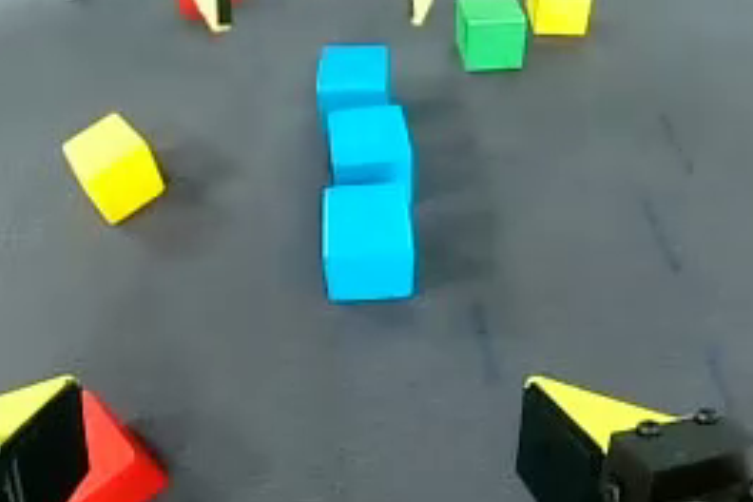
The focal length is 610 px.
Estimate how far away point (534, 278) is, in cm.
21.3
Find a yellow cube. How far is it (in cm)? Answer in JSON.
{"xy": [112, 161], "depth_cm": 23.9}
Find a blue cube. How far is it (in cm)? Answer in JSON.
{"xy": [366, 218], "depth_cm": 20.3}
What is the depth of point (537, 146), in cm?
25.8
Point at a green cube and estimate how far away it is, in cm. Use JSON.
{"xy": [492, 24], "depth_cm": 27.9}
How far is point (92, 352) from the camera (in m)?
0.212
